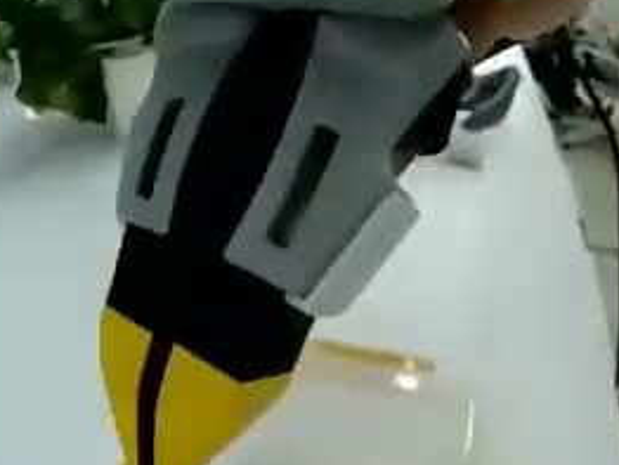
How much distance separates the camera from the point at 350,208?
0.319 ft

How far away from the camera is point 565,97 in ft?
8.75

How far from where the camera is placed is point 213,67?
4.60 inches

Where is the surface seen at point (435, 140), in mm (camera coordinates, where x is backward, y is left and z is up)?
(-111, -28, 22)

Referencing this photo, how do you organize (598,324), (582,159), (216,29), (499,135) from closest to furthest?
(216,29), (598,324), (499,135), (582,159)

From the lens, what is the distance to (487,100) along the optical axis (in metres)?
0.58

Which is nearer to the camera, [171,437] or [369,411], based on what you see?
[171,437]

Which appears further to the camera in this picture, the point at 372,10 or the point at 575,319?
the point at 575,319

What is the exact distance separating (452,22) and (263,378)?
86 millimetres

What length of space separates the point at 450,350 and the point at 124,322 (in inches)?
8.54

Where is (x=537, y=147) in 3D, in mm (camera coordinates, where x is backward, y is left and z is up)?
(-566, -273, 113)

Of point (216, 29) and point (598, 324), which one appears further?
point (598, 324)

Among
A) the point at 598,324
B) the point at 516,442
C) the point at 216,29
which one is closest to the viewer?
the point at 216,29

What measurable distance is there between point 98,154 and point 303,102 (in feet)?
1.81

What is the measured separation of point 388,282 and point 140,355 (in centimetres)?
24.6

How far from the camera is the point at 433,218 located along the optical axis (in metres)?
0.42

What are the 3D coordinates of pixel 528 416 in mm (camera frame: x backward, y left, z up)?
(-240, -118, -98)

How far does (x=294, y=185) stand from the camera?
103 millimetres

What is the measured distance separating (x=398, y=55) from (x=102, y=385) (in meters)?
0.26

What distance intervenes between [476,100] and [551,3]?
52.0cm

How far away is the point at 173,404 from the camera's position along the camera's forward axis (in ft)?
0.38

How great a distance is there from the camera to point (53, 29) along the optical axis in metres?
0.48

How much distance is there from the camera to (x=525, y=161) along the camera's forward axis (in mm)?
527
